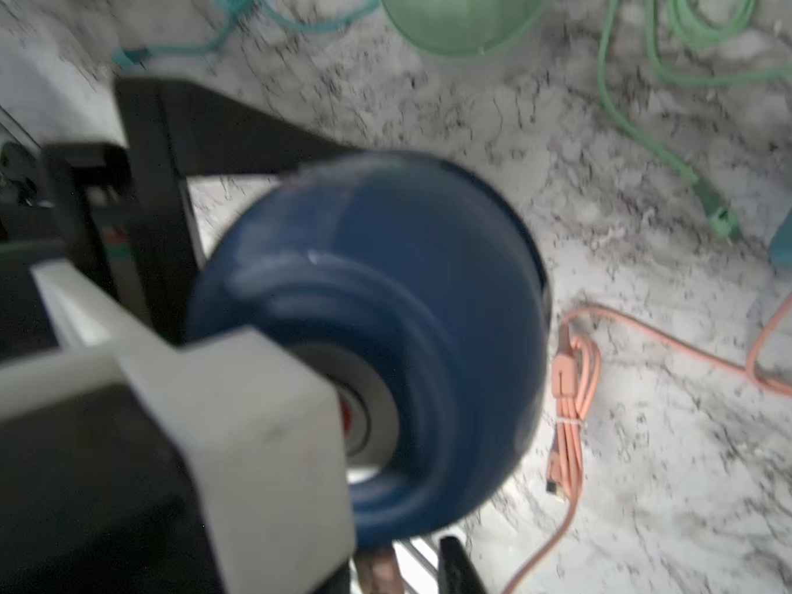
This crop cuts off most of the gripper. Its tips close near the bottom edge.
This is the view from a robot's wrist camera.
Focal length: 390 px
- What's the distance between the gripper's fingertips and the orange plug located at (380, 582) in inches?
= 0.2
